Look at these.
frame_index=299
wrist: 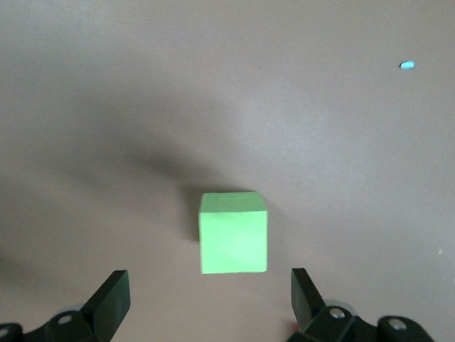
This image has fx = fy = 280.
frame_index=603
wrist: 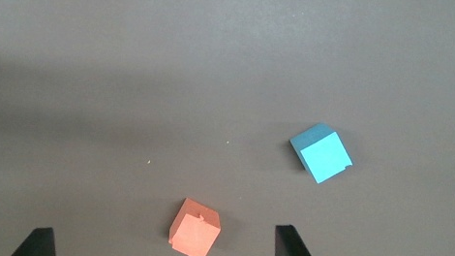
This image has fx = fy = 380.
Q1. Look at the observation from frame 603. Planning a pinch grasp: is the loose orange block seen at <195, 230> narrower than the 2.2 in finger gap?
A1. Nope.

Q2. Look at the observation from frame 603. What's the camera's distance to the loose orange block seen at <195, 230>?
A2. Somewhere near 22.3 in.

